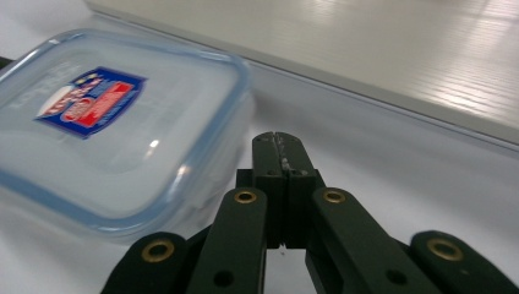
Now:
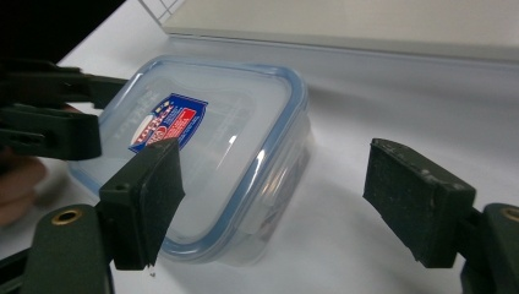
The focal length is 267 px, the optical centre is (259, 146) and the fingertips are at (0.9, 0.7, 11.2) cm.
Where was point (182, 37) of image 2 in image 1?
[109, 18]
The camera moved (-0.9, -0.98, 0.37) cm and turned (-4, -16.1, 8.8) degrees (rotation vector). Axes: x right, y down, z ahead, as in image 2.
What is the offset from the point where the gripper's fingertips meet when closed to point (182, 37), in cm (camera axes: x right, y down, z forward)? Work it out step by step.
Match in image 1: (109, 18)
Lens distortion: small
With the camera's turn undone = (109, 18) rotated by (4, 16.1, -8.8) degrees = (176, 28)
Disparity in y = 28 - 37 = -9 px, too small to triangulate
Depth ≈ 28.4 cm
Right of the camera = (x - centre x) * depth / focal length = (182 - 259) * 28.4 / 267 = -8.2 cm
Down from the camera = (y - centre y) * depth / focal length = (37 - 146) * 28.4 / 267 = -11.6 cm
From the fingertips = (right, down, depth) - fingertips = (-8.2, -11.6, 28.4) - (0.9, 0.7, 11.2) = (-9.1, -12.3, 17.2) cm
Is that point where the fingertips would close? no
